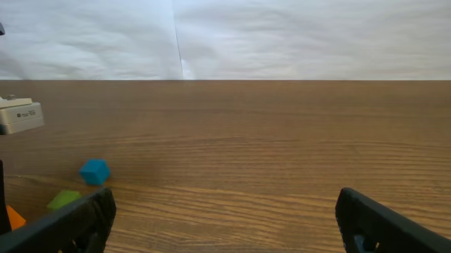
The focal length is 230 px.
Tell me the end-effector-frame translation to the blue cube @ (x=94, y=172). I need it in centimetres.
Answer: left by 19.2, down by 13.8 and forward by 18.4
